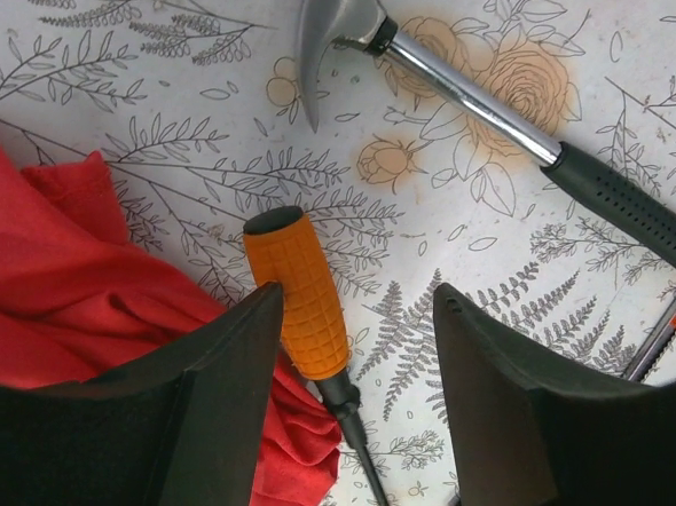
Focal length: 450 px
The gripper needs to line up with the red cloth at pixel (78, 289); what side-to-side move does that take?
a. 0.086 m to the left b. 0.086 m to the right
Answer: a
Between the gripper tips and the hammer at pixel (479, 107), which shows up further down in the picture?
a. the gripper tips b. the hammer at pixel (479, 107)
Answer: a
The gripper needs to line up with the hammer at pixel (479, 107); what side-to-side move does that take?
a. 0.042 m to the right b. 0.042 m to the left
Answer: a
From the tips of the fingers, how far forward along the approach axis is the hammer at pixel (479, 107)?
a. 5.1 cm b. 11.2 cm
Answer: a
